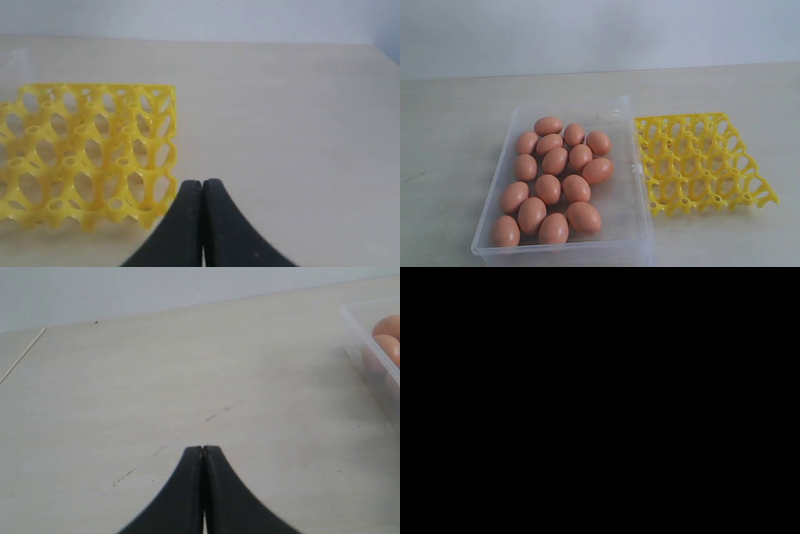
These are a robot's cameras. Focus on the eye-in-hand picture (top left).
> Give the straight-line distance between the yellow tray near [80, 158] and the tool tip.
248mm
